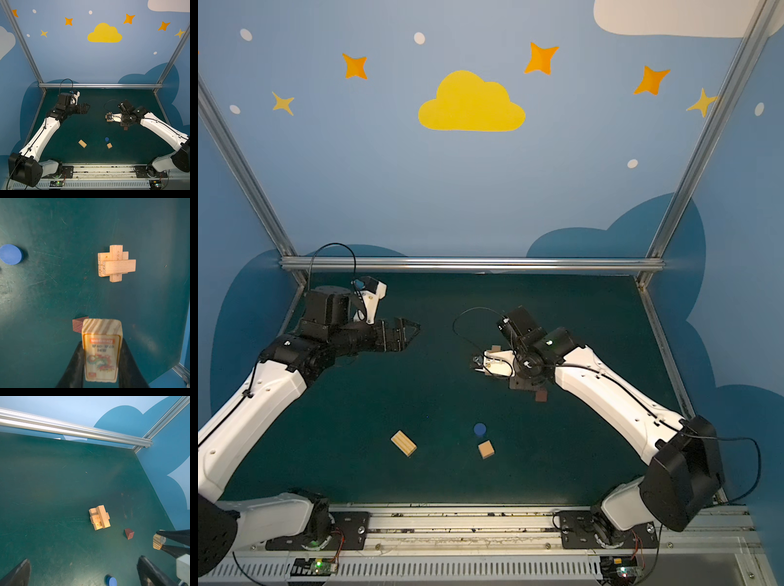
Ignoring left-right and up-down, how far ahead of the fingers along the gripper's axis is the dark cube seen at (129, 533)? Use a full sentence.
Projected onto the approach axis, the distance from the fingertips to the dark cube seen at (129, 533) comes to 26.6 cm.
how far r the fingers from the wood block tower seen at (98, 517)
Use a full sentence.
The gap from the gripper tips to the wood block tower seen at (98, 517) is around 28.9 cm.
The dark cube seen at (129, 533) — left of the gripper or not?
no
